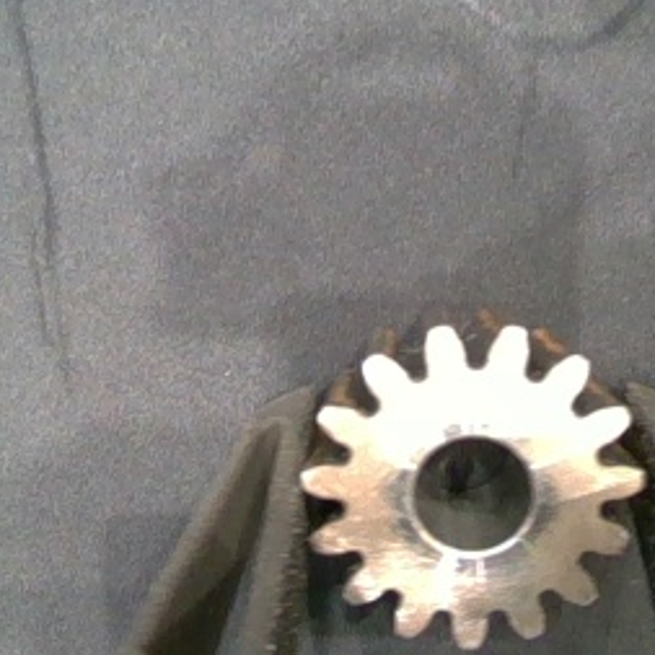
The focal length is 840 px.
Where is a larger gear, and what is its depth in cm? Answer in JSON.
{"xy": [475, 482], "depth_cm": 11.3}
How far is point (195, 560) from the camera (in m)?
0.087
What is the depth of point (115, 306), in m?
0.119
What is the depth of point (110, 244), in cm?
11.7
